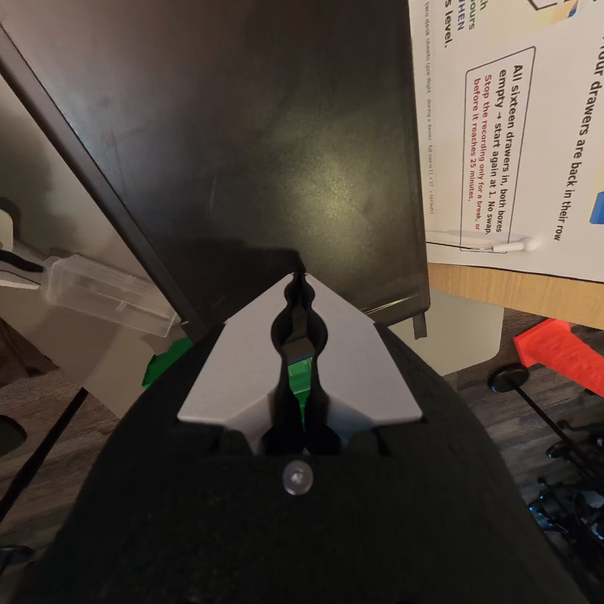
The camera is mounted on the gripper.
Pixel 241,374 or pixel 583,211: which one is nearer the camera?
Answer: When pixel 241,374 and pixel 583,211 are compared by distance to the camera, the closer is pixel 241,374.
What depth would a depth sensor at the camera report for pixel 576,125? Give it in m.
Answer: Along the camera's viewing axis, pixel 576,125 is 0.142 m out.
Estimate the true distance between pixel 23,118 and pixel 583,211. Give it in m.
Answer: Taking depth into account, pixel 23,118 and pixel 583,211 are 0.486 m apart.
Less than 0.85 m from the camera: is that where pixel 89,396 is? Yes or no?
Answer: No
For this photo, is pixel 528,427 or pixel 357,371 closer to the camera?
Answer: From the camera's viewpoint, the closer of pixel 528,427 and pixel 357,371 is pixel 357,371.
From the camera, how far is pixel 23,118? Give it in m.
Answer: The distance between the lens and pixel 23,118 is 0.256 m.
